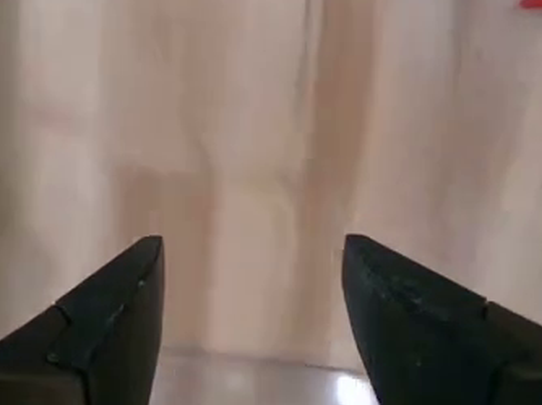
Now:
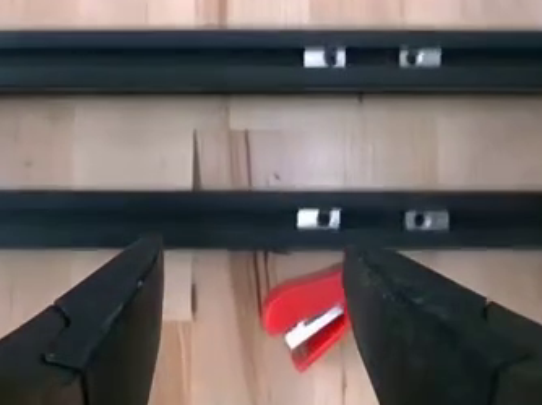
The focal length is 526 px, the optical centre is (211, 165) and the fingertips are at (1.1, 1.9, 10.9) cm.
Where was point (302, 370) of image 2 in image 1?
[541, 7]
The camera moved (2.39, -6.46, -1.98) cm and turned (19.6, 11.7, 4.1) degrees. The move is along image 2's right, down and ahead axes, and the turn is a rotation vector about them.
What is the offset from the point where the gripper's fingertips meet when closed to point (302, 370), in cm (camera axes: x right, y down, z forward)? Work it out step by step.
Same point in image 1: (541, 7)
Lens distortion: small
Corrected for the turn = (541, 7) rotated by (-19.6, -11.7, -4.1) degrees = (391, 181)
Shift in y = 181 - 370 = -189 px
Pixels from centre = 181 - 165 = 16 px
Depth = (focal length * move down - pixels from centre * move ahead) / shift = (526 * (-6.46) - 16 * (-1.98)) / (-189) = (-3397.96 - (-31.68)) / (-189) = -3366.28 / (-189) = 17.8 cm
Right of the camera = (x - centre x) * depth / focal length = (302 - 211) * 17.8 / 526 = 3.1 cm
Down from the camera = (y - centre y) * depth / focal length = (370 - 165) * 17.8 / 526 = 6.9 cm
From the fingertips = (right, down, depth) - fingertips = (3.1, 6.9, 17.8) - (1.1, 1.9, 10.9) = (2.0, 5.0, 6.9) cm
Would closing now pinch that exact spot? no
